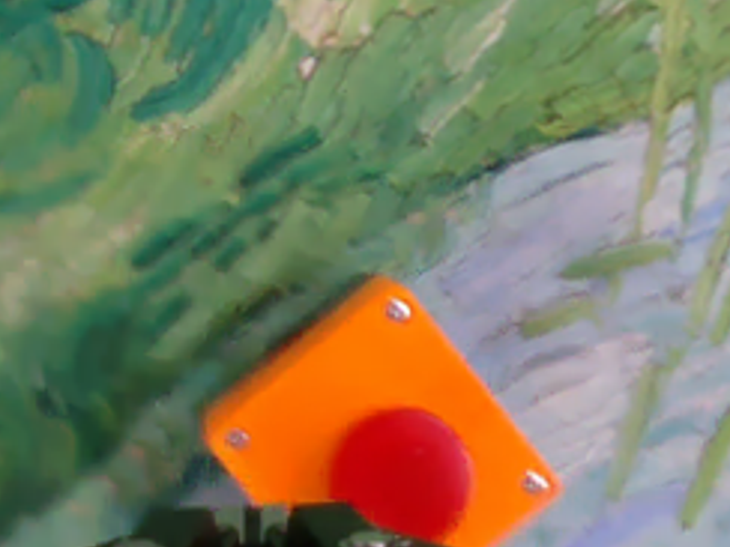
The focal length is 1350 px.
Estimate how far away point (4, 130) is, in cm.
44.2
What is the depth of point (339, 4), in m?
0.450
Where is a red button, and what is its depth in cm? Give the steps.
Pixel: (402, 464)
Edges: (343, 439), (466, 501)
Size in pixels = √((466 − 343)² + (501 − 439)²) = 138 px
Actual size ≈ 3.6 cm
Depth = focal length × actual size / size in pixels = 1350 × 3.6 / 138 = 35.2 cm
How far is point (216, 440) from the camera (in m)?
0.386
